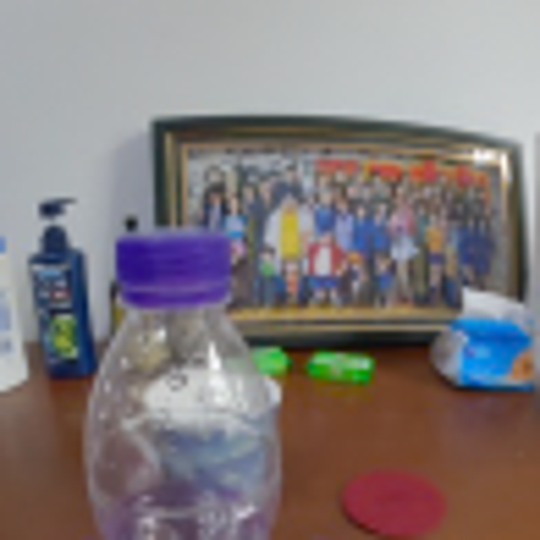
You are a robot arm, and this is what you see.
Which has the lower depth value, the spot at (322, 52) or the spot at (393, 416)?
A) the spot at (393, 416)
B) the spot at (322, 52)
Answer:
A) the spot at (393, 416)
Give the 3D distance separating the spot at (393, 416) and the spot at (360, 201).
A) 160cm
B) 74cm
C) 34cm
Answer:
C) 34cm
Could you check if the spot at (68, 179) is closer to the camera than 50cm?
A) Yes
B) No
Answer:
B) No
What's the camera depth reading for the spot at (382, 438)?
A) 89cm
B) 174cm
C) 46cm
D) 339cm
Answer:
C) 46cm
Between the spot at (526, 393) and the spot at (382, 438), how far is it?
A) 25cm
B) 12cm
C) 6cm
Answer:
A) 25cm
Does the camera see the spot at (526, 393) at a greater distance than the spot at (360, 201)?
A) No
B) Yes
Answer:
A) No
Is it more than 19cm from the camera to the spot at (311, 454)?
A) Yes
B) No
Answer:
A) Yes
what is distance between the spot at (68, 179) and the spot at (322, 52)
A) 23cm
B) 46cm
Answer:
B) 46cm
